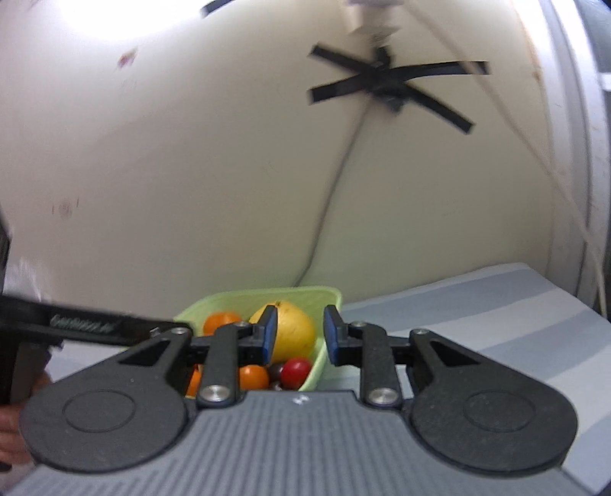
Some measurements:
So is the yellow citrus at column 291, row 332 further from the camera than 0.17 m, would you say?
yes

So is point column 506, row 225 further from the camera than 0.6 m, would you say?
no

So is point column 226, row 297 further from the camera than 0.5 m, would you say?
no

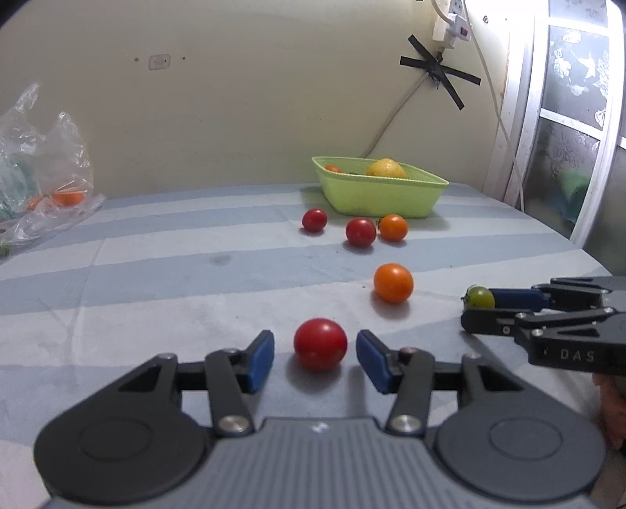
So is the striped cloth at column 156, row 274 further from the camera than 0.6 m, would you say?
no

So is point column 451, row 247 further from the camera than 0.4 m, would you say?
no

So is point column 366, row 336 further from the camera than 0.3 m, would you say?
no

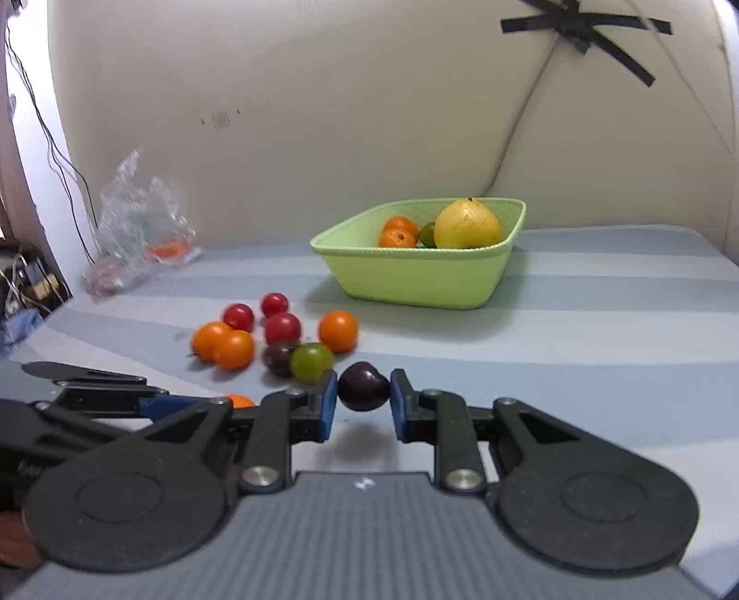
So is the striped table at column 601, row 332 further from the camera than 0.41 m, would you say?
no

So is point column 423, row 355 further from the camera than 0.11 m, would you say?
yes

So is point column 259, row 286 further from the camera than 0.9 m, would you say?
no

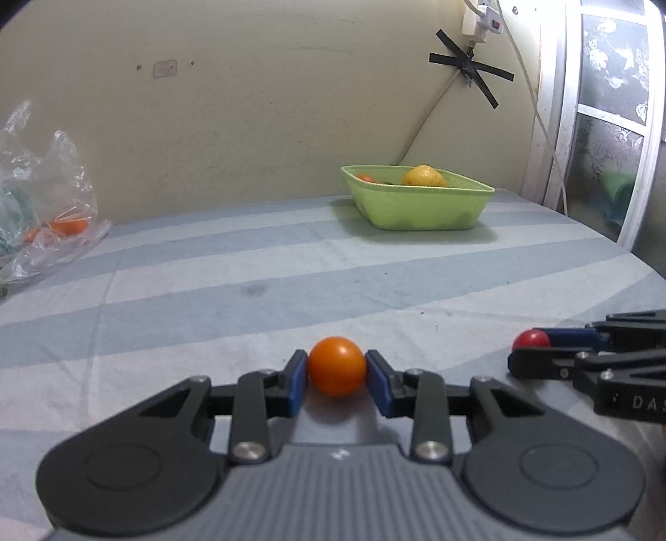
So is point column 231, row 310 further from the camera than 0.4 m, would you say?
no

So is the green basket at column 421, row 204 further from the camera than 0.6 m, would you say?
no

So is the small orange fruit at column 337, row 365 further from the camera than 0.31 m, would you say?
no

